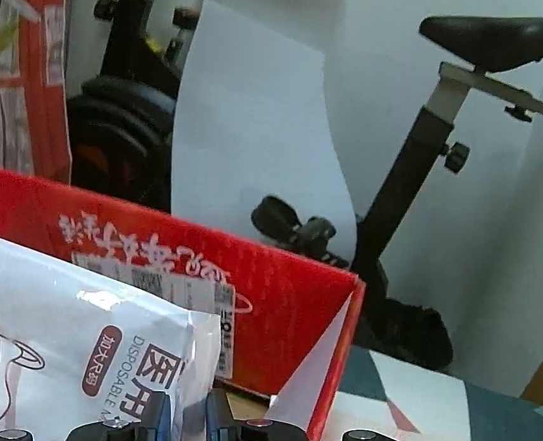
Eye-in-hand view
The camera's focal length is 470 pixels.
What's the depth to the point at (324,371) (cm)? 21.2 centimeters
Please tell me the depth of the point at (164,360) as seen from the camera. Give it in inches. 5.4 inches
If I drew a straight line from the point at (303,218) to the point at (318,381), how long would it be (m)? 0.632 meters
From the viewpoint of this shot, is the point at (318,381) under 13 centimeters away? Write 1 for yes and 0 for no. 0
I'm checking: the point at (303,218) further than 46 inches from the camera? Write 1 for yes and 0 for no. 0
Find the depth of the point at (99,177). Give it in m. 0.969 meters
